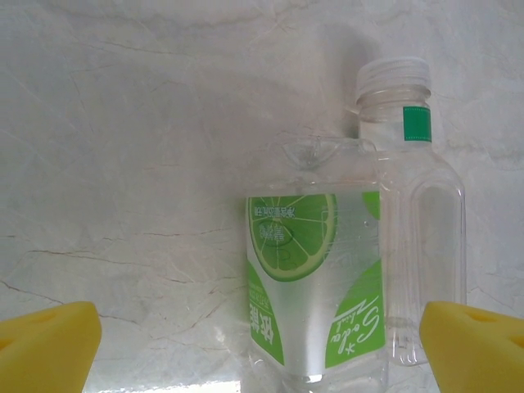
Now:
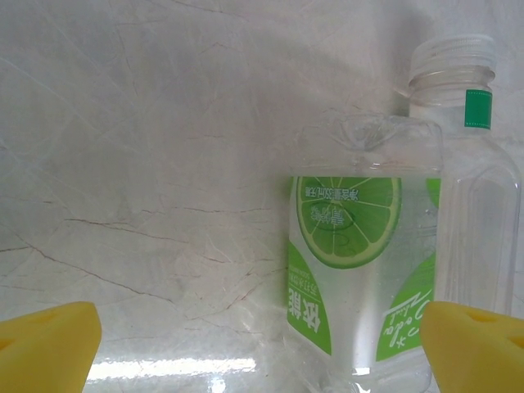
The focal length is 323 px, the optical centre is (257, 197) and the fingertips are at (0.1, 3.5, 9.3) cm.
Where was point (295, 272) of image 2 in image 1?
[252, 287]
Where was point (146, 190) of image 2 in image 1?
[106, 219]
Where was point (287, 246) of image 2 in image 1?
[246, 264]
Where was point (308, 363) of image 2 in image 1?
[268, 375]
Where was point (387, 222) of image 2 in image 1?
[324, 235]
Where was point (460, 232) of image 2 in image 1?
[405, 240]
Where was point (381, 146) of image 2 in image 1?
[321, 165]
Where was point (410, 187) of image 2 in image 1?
[346, 201]
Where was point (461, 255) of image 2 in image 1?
[408, 262]
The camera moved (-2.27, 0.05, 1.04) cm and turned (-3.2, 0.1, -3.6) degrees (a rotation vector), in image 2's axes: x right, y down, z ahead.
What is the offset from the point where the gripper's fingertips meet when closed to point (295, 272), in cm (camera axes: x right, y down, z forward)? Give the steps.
Match in image 1: (252, 287)
Lens distortion: small
With the camera's turn undone = (252, 287) rotated by (3.2, -0.1, 3.6) degrees = (247, 267)
Shift in x = 247 − 295 = -48 px
Pixels from centre = 247 − 257 = -10 px
Depth = (focal length × move right − pixels from centre × move ahead) / shift = (323 × (-2.27) − (-10) × 1.04) / (-48) = (-733.21 − (-10.4)) / (-48) = -722.81 / (-48) = 15.1 cm
Right of the camera = (x − centre x) × depth / focal length = (295 − 257) × 15.1 / 323 = 1.8 cm
Down from the camera = (y − centre y) × depth / focal length = (272 − 197) × 15.1 / 323 = 3.5 cm
Offset = (right, down, depth) − fingertips = (1.8, 3.5, 15.1) − (0.1, 3.5, 9.3) = (1.7, 0.0, 5.8) cm
Would the fingertips close on that exact spot? no
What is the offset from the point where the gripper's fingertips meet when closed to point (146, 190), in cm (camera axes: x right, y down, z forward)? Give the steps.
Match in image 1: (106, 219)
Lens distortion: small
With the camera's turn undone = (106, 219) rotated by (3.2, -0.1, 3.6) degrees = (105, 191)
Shift in x = 105 − 146 = -41 px
Pixels from centre = 105 − 257 = -152 px
Depth = (focal length × move right − pixels from centre × move ahead) / shift = (323 × (-2.27) − (-152) × 1.04) / (-41) = (-733.21 − (-158.08)) / (-41) = -575.13 / (-41) = 14.0 cm
Right of the camera = (x − centre x) × depth / focal length = (146 − 257) × 14.0 / 323 = -4.8 cm
Down from the camera = (y − centre y) × depth / focal length = (190 − 197) × 14.0 / 323 = -0.3 cm
Offset = (right, down, depth) − fingertips = (-4.8, -0.3, 14.0) − (0.1, 3.5, 9.3) = (-4.9, -3.8, 4.7) cm
Would the fingertips close on that exact spot? no
